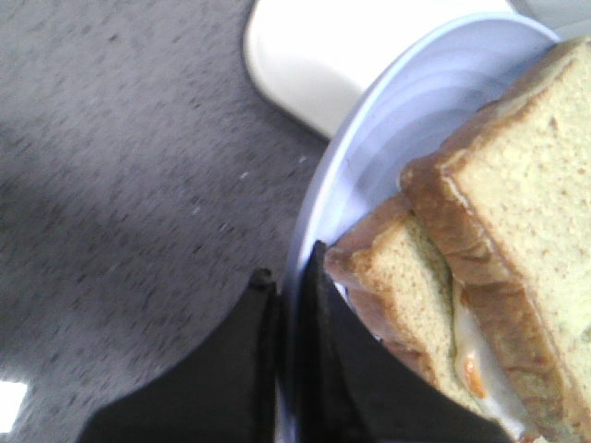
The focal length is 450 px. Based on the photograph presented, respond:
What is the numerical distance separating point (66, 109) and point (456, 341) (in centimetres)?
20.4

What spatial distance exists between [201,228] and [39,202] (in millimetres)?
83

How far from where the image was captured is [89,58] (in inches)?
9.25

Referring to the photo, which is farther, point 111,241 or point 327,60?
point 327,60

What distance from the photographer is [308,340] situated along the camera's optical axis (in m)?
0.099

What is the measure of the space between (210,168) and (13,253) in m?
0.109

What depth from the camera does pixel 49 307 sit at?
0.681 feet

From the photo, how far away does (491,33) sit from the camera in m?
0.169

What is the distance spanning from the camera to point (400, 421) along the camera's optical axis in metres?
0.061

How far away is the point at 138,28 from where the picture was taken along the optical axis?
0.254 meters

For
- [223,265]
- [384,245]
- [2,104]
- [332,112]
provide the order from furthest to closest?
1. [332,112]
2. [223,265]
3. [2,104]
4. [384,245]

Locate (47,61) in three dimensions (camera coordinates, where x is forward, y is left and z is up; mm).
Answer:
(223, 121, 68)

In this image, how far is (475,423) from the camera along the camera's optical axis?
0.064 m

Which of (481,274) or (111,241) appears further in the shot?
(111,241)

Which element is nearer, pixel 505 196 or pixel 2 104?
pixel 505 196

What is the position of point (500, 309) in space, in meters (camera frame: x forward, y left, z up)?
(0.145, -0.065, -0.035)

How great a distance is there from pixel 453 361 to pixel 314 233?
0.074 meters

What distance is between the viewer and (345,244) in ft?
0.488

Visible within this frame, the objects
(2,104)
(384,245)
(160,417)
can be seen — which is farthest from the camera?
(2,104)

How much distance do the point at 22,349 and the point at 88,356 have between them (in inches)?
1.12

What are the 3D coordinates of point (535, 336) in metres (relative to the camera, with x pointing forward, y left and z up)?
(0.142, -0.074, -0.042)

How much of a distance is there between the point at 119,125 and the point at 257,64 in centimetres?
9.8

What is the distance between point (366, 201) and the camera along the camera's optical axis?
167 millimetres
